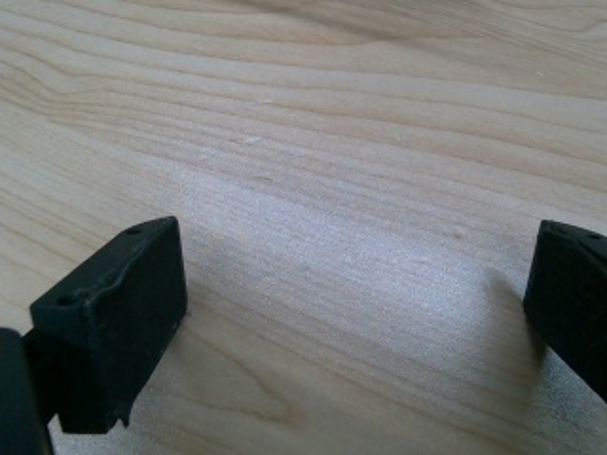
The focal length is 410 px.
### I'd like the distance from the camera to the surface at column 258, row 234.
~110 millimetres

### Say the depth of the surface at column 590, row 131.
~121 millimetres

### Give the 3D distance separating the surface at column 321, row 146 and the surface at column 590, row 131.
~82 millimetres

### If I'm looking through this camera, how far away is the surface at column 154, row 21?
~149 millimetres

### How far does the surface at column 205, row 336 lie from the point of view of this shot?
~99 millimetres

